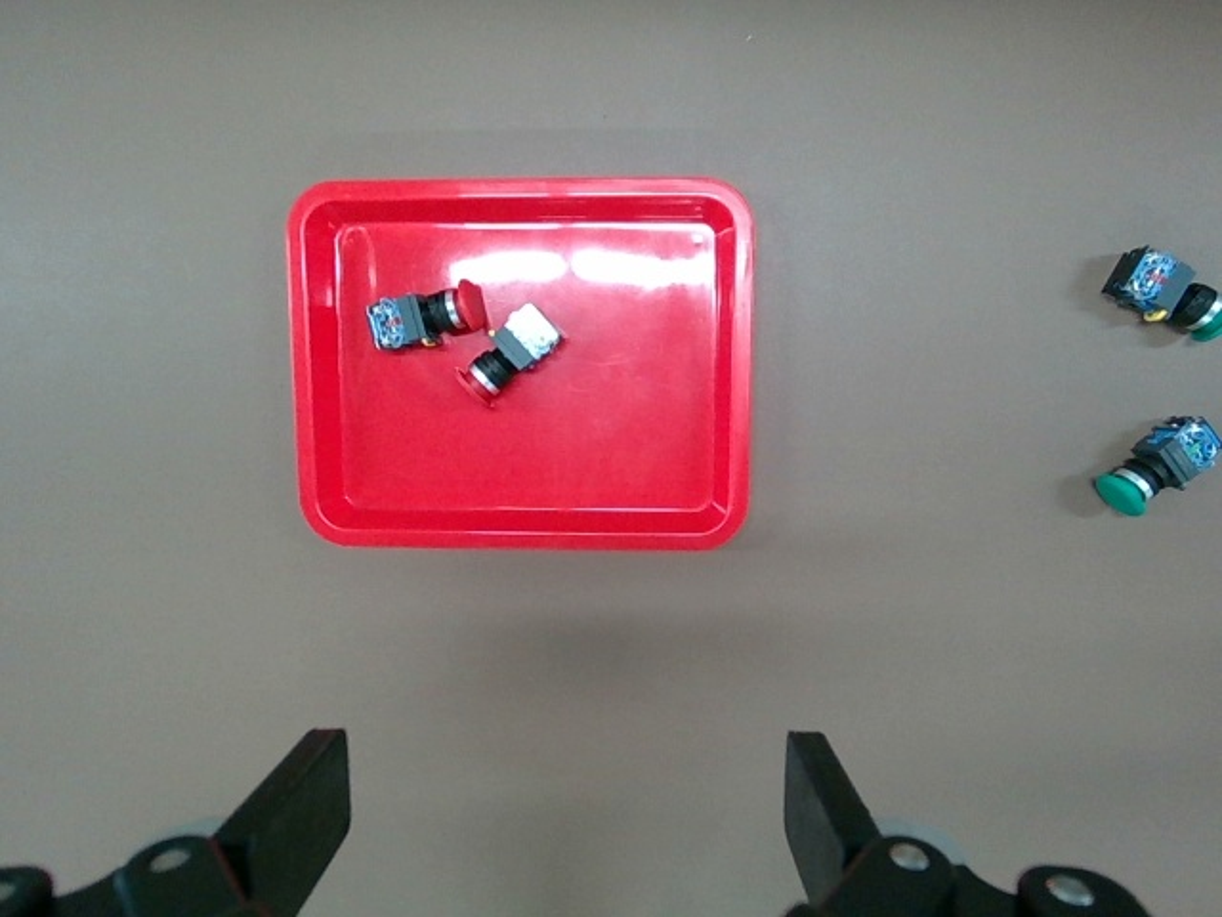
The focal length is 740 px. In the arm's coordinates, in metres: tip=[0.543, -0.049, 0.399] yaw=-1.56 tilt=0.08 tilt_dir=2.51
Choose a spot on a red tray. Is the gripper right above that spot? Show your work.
Red tray: pixel (617, 444)
Going straight down, the gripper lands at: (628, 468)
Error right in the image ≈ -0.008 m
Error up in the image ≈ 0.018 m
Image right, in the arm's axes = (cos(yaw), sin(yaw)) = (cos(-1.56), sin(-1.56)) = (0.011, -1.000)
Image up, in the arm's axes = (-sin(yaw), cos(yaw)) = (1.000, 0.011)
Move = error right × image right + error up × image up = -0.008 × (0.011, -1.000) + 0.018 × (1.000, 0.011) = (0.018, 0.008) m
New position = tip + move = (0.543, -0.049) + (0.018, 0.008) = (0.561, -0.041) m
Length of the move = √(0.018² + 0.008²) = 0.01970 m
Lined up (within 0.02 m)? 0.01970 < 0.02, so yes
